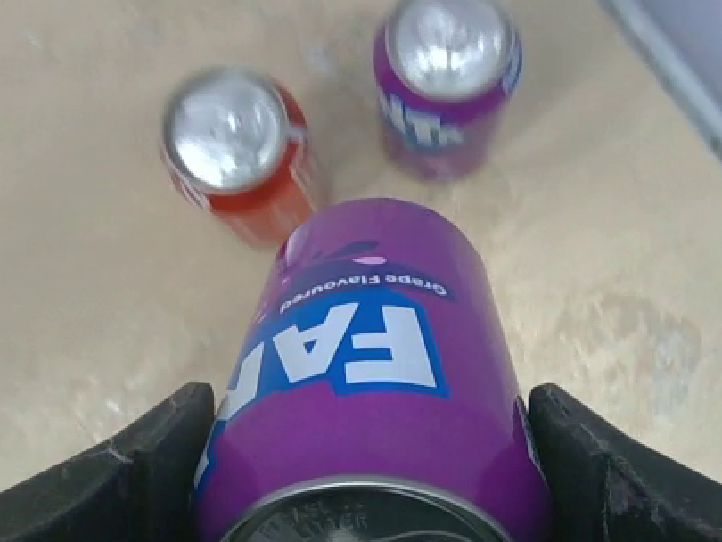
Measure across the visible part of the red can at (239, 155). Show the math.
Physical size ≈ 6.1 cm
Edge pixels: (191, 200), (296, 104)
Apparent size = sqrt((296 - 191)^2 + (200 - 104)^2) = 142 px
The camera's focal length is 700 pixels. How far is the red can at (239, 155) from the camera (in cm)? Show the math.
Depth = focal length * physical size / apparent size = 700 * 6.1 / 142 = 30.1 cm
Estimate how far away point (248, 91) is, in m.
0.293
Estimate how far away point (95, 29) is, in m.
0.419
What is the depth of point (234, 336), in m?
0.400
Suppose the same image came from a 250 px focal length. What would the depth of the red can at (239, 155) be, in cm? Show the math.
Depth = focal length * physical size / apparent size = 250 * 6.1 / 142 = 10.7 cm
